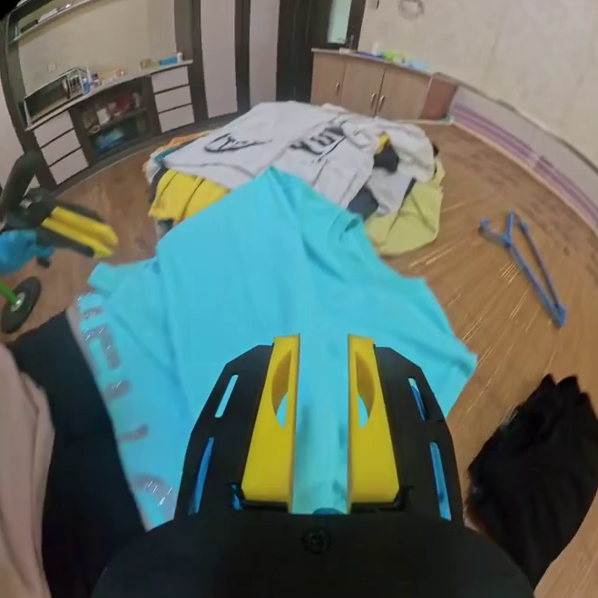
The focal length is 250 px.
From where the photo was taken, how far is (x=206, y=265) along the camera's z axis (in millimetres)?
381

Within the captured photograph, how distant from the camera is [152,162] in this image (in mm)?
636

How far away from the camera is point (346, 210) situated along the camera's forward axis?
1.497ft

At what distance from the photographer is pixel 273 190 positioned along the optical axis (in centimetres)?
44.4

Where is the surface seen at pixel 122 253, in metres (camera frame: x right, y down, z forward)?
(-0.982, -0.284, 1.234)

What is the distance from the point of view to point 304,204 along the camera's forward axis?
45.5 cm

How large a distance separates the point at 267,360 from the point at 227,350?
0.800ft

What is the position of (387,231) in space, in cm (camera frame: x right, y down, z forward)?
(17.4, -13.8, 48.5)

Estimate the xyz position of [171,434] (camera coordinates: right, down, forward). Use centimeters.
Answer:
(-14.9, 14.7, 24.2)

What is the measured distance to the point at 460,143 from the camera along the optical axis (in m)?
1.129

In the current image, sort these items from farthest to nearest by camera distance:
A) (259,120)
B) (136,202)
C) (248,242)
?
(136,202)
(259,120)
(248,242)

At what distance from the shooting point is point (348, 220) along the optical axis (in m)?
0.452

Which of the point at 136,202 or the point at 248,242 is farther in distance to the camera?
the point at 136,202

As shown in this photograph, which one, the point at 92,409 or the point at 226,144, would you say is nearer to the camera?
the point at 92,409

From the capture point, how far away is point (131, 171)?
186.1cm

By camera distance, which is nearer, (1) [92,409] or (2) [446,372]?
(1) [92,409]

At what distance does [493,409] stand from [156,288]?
1.773 feet

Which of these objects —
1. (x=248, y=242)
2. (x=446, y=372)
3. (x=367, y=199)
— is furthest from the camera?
(x=367, y=199)

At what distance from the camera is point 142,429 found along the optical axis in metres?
0.236

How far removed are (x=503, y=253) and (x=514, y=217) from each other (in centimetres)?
28.4

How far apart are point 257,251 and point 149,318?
0.599 feet

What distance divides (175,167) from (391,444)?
2.452 ft

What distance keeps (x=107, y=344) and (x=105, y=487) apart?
0.176 metres
